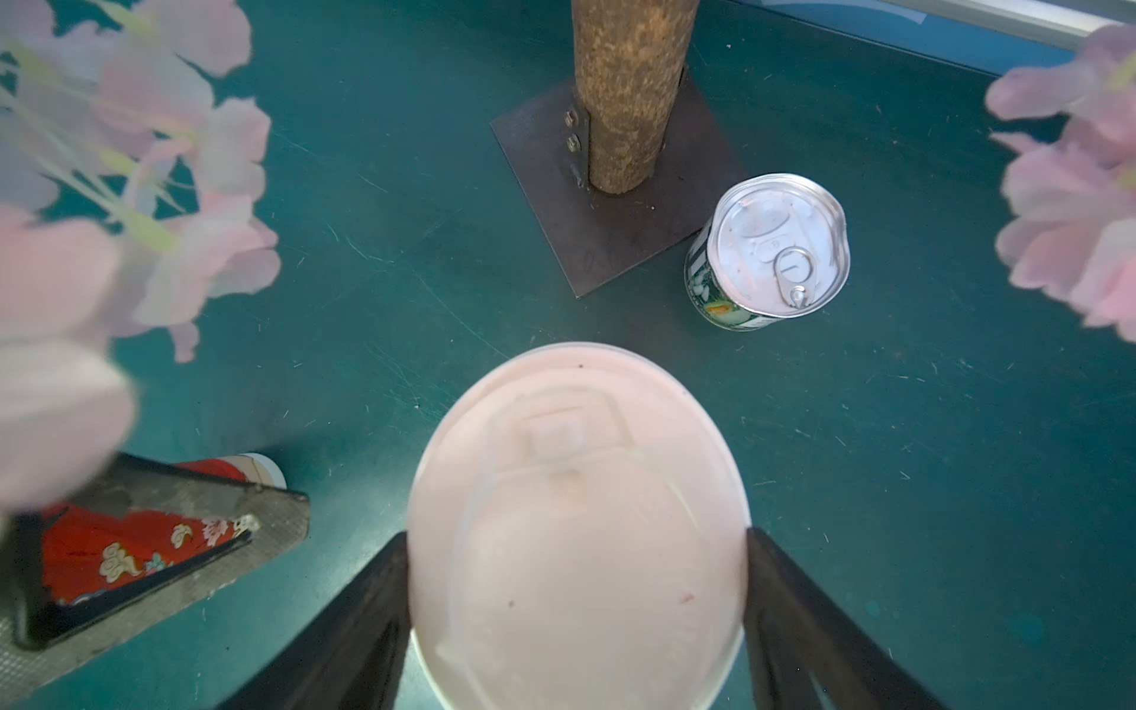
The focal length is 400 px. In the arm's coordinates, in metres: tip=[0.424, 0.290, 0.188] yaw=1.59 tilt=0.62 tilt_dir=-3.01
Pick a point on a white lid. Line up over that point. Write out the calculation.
White lid: pixel (577, 521)
Going straight down, the gripper lands at: (568, 569)
Offset right in the image ≈ 0.002 m
Offset up in the image ≈ 0.012 m
Image right, in the arm's axes = (cos(yaw), sin(yaw)) = (cos(1.59), sin(1.59)) = (-0.019, 1.000)
Image up, in the arm's axes = (-sin(yaw), cos(yaw)) = (-1.000, -0.019)
Move = offset right × image right + offset up × image up = 0.002 × (-0.019, 1.000) + 0.012 × (-1.000, -0.019) = (-0.012, 0.002) m
Target = tip + move = (0.424, 0.290) + (-0.012, 0.002) = (0.412, 0.292) m
Length of the move = √((-0.012)² + 0.002²) = 0.012 m
Lined up before moving (within 0.02 m)? 0.012 < 0.02, so yes
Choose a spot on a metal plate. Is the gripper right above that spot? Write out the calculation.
Metal plate: pixel (605, 232)
Going straight down, the gripper lands at: (568, 569)
Offset right in the image ≈ 0.011 m
Offset up in the image ≈ 0.152 m
Image right, in the arm's axes = (cos(yaw), sin(yaw)) = (cos(1.59), sin(1.59)) = (-0.019, 1.000)
Image up, in the arm's axes = (-sin(yaw), cos(yaw)) = (-1.000, -0.019)
Move = offset right × image right + offset up × image up = 0.011 × (-0.019, 1.000) + 0.152 × (-1.000, -0.019) = (-0.152, 0.008) m
Target = tip + move = (0.424, 0.290) + (-0.152, 0.008) = (0.272, 0.298) m
Length of the move = √((-0.152)² + 0.008²) = 0.152 m
Lined up (within 0.02 m)? 0.152 ≥ 0.02, so no
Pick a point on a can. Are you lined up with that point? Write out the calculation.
Can: pixel (767, 264)
Going straight down, the gripper lands at: (568, 569)
Offset right in the image ≈ 0.098 m
Offset up in the image ≈ 0.109 m
Image right, in the arm's axes = (cos(yaw), sin(yaw)) = (cos(1.59), sin(1.59)) = (-0.019, 1.000)
Image up, in the arm's axes = (-sin(yaw), cos(yaw)) = (-1.000, -0.019)
Move = offset right × image right + offset up × image up = 0.098 × (-0.019, 1.000) + 0.109 × (-1.000, -0.019) = (-0.111, 0.096) m
Target = tip + move = (0.424, 0.290) + (-0.111, 0.096) = (0.313, 0.386) m
Length of the move = √((-0.111)² + 0.096²) = 0.147 m
Lined up (within 0.02 m)? 0.147 ≥ 0.02, so no
